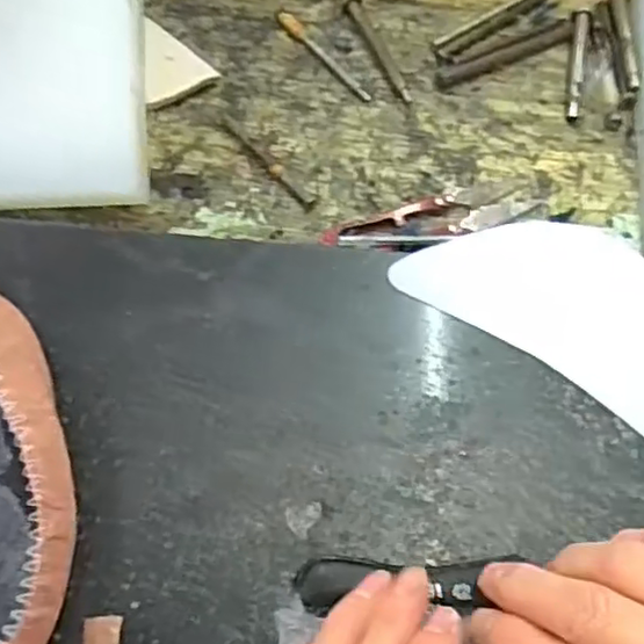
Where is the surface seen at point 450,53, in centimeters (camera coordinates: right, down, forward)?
(7.4, -15.3, 41.7)

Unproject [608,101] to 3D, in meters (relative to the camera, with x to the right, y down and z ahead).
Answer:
(0.161, -0.124, 0.401)

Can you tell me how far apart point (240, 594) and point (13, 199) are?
0.23 metres

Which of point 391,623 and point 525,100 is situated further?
point 525,100

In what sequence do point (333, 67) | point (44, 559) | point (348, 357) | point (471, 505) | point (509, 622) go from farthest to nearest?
point (333, 67) > point (348, 357) > point (471, 505) > point (44, 559) > point (509, 622)

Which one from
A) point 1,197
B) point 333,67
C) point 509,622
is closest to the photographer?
point 509,622

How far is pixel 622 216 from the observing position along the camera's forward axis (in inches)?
14.68

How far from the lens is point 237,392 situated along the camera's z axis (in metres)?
0.30

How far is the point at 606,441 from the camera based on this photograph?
288 mm

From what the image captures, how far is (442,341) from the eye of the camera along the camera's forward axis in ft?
1.02

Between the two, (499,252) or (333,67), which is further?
(333,67)

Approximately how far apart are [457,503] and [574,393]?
0.07 metres

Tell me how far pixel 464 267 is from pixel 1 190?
0.23 m

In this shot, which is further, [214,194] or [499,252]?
[214,194]

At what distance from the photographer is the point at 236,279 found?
326 millimetres

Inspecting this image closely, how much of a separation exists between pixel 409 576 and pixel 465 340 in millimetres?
112

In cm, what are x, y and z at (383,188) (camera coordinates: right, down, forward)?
(3.3, -7.0, 38.2)

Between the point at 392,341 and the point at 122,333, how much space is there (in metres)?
0.11

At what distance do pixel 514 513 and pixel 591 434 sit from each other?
4.8 cm

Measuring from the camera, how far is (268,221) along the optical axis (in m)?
0.37

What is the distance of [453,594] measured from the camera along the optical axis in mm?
249

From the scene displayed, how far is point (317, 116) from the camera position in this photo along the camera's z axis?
40.4 centimetres

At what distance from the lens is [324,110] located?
1.329 feet
